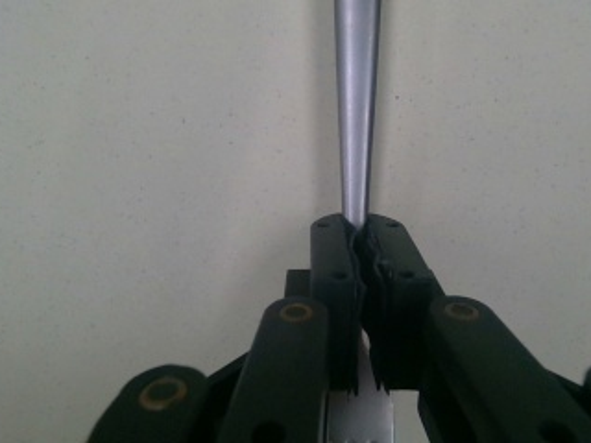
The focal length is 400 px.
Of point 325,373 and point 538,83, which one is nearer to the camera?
point 325,373

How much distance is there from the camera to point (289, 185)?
117mm

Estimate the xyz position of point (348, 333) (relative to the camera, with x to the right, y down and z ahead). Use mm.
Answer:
(10, 20, 73)

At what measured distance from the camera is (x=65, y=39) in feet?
0.391

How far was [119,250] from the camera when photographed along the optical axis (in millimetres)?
120

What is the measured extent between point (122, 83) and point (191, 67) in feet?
0.067

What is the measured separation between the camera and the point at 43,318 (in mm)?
121

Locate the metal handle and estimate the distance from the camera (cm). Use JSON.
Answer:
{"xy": [355, 109], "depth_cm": 9.3}

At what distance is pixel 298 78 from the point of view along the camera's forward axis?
116 mm

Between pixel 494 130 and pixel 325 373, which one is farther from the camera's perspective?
pixel 494 130

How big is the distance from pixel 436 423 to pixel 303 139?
0.080 m

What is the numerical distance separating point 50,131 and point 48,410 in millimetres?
82

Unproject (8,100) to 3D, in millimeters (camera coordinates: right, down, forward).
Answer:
(-83, -35, 120)

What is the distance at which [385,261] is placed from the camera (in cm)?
7.8

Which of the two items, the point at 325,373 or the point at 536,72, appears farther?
the point at 536,72

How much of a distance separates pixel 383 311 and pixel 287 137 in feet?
0.203

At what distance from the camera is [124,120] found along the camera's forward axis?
0.119 m

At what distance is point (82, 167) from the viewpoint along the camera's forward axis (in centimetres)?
12.0
